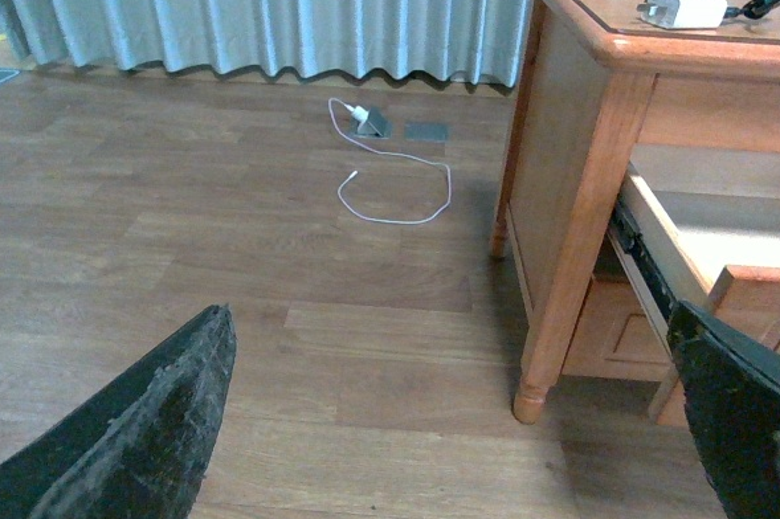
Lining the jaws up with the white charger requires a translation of 19.9 cm to the right and 1.1 cm up.
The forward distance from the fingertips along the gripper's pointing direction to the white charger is 34.3 cm.
